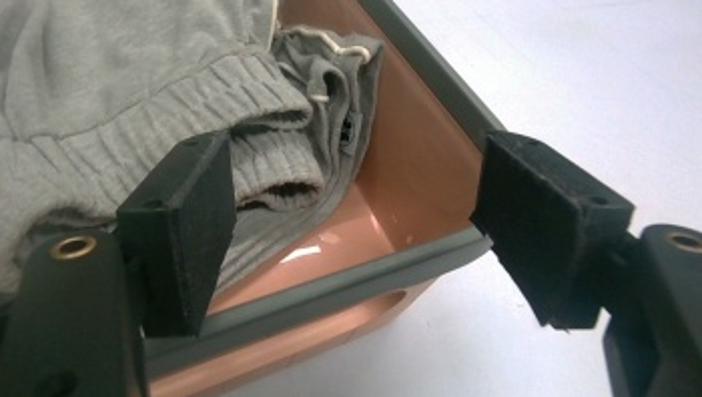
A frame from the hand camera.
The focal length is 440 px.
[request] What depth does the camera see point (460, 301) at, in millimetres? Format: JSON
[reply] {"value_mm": 210}
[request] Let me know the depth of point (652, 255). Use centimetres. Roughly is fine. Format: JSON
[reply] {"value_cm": 7}
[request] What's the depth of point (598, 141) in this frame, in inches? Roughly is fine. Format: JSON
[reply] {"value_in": 13}
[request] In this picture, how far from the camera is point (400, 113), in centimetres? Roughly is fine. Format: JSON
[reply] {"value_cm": 19}
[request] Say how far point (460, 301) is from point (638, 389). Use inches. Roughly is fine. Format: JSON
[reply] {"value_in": 6}
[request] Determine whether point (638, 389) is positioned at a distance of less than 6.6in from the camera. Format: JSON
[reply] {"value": true}
